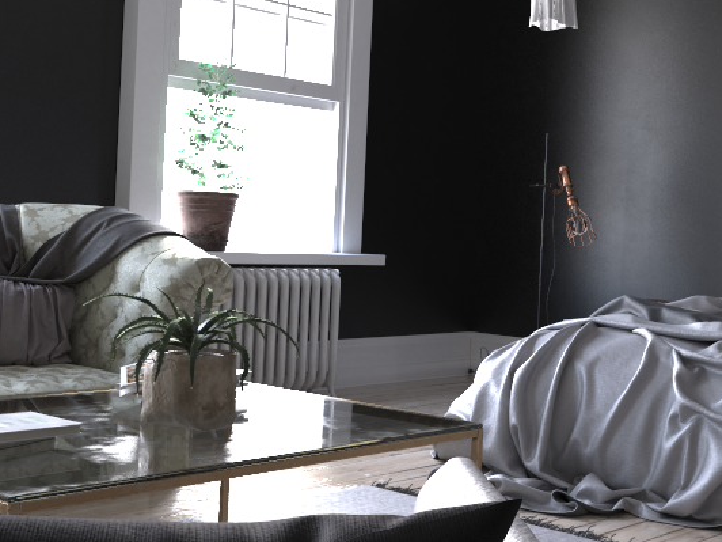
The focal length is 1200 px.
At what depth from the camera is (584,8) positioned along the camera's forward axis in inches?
334

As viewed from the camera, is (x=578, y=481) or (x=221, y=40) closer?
(x=578, y=481)

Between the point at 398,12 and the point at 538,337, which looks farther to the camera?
the point at 398,12

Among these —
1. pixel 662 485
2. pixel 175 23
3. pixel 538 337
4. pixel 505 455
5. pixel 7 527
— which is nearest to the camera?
pixel 7 527

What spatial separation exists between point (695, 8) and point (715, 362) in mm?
3772

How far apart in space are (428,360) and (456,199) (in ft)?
4.02

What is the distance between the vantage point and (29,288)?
5319 millimetres

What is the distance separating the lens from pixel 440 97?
878 centimetres

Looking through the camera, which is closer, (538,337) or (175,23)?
(538,337)

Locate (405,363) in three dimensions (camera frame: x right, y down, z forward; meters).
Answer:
(0.32, 0.66, 8.63)

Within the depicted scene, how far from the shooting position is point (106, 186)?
6795mm

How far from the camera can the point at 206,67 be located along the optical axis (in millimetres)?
7096

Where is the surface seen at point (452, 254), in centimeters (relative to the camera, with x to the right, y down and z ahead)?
(69, -12, 899)

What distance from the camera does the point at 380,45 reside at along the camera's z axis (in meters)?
8.29

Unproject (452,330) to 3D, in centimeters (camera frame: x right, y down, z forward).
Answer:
(69, 45, 904)

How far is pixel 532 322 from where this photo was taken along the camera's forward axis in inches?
346

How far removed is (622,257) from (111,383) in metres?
4.38

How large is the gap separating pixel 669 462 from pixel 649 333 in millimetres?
630

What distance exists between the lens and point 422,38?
28.2ft

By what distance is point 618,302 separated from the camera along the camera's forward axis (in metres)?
5.94

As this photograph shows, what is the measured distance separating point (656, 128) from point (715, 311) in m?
2.28

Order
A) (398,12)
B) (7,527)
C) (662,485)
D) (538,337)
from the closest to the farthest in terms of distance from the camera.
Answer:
(7,527) → (662,485) → (538,337) → (398,12)

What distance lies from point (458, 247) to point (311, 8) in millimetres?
2264
